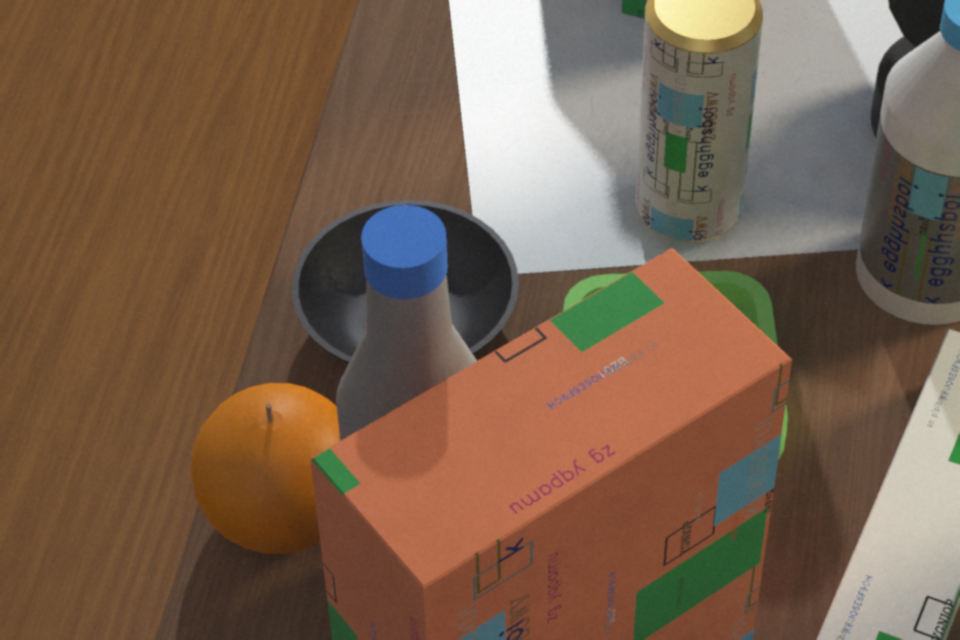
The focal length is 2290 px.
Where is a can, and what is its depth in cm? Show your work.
Pixel: (696, 115)
Opposite edges: (640, 116), (751, 122)
Size in pixels = √((751 - 640)² + (122 - 116)²) = 111 px
True size ≈ 5.1 cm
Depth = focal length × true size / size in pixels = 2290 × 5.1 / 111 = 105.2 cm
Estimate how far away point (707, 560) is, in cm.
87.7
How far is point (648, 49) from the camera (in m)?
1.038
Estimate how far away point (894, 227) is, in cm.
104.6
